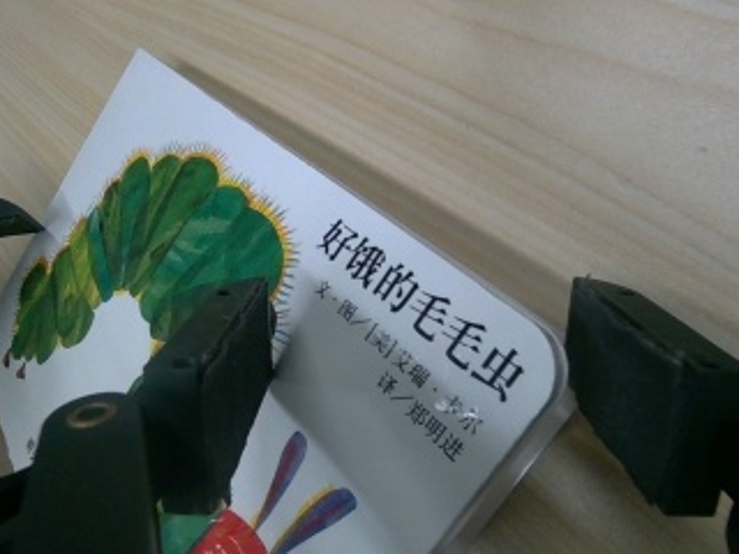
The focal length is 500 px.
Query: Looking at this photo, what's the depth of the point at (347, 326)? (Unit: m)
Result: It's roughly 0.123 meters from the lens.
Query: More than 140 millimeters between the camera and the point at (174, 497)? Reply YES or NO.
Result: NO.
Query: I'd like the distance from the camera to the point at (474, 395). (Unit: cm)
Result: I'd estimate 10.3 centimeters.
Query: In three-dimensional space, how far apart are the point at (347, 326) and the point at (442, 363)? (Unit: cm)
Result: I'd say 2.6 centimeters.
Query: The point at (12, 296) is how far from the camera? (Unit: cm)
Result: Around 20.7 centimeters.
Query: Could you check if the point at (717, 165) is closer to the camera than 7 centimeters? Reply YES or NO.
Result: NO.
